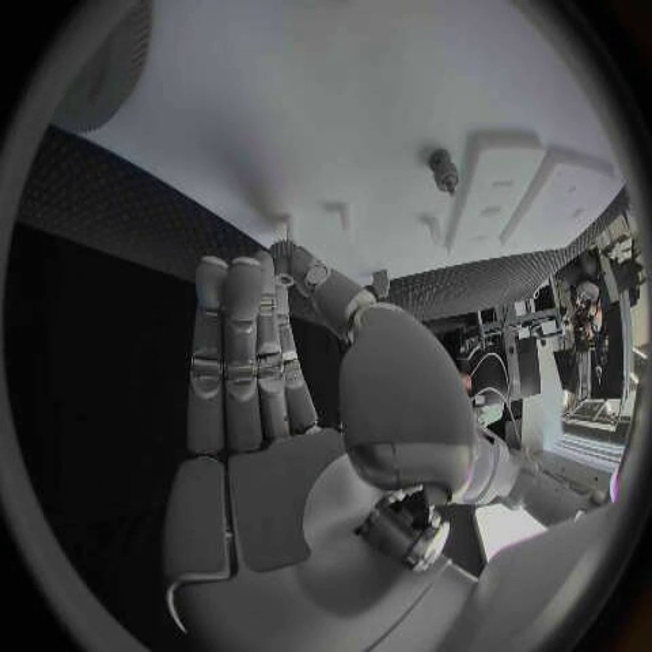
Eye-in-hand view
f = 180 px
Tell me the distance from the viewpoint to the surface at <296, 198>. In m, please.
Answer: Relative to the camera, the surface at <296, 198> sits at a depth of 0.106 m.
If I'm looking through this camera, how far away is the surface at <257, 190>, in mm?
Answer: The estimated depth of the surface at <257, 190> from the camera is 96 mm.
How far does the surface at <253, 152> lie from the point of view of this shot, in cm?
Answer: From the lens, the surface at <253, 152> is about 7.2 cm away.
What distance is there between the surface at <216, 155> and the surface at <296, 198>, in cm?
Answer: Between the surface at <216, 155> and the surface at <296, 198>, the distance is 5.4 cm.
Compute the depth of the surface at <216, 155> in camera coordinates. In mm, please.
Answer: The camera sees the surface at <216, 155> at a depth of 68 mm.
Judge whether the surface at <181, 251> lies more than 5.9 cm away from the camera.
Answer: Yes
